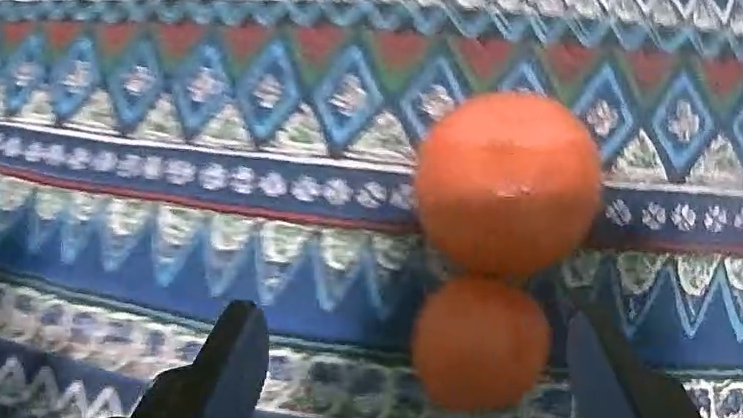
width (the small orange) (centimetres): 4.5
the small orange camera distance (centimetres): 18.7
